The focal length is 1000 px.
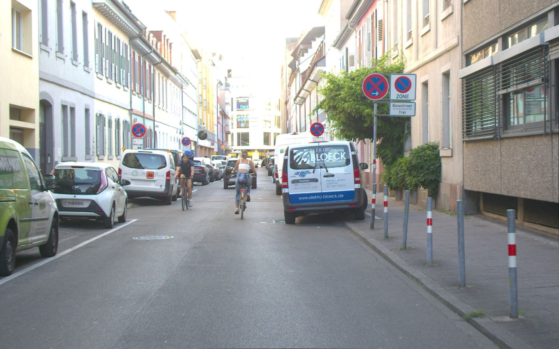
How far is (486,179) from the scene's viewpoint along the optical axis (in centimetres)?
2117

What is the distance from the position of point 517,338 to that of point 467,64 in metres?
15.8

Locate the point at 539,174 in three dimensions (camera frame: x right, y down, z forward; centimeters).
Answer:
(444, 7, 1694)

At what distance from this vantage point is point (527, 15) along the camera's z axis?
17.6 meters

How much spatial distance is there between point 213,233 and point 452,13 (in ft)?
31.5

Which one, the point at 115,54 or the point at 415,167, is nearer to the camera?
the point at 415,167

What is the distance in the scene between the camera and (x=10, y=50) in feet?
85.6

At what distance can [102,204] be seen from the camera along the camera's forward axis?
71.7 ft

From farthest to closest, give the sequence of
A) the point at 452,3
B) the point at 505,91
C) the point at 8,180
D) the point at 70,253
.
1. the point at 452,3
2. the point at 505,91
3. the point at 70,253
4. the point at 8,180

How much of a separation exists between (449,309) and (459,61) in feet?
49.8

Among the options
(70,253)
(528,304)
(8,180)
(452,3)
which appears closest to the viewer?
(528,304)

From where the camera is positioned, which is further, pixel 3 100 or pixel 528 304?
pixel 3 100

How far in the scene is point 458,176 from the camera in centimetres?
2444

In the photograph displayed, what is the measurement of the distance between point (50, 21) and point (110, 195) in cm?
1236

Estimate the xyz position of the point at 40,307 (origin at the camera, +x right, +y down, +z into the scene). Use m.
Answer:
(-2.36, 1.36, 9.94)

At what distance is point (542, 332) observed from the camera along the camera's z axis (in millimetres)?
8152

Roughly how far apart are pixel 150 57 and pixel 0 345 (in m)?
51.1

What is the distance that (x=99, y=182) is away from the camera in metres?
22.0

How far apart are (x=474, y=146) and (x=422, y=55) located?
8.41 metres

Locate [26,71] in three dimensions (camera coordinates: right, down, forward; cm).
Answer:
(-698, -275, 2765)

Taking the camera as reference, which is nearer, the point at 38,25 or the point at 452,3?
the point at 452,3

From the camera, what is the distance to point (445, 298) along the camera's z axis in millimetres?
10688

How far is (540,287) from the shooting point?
1085 centimetres
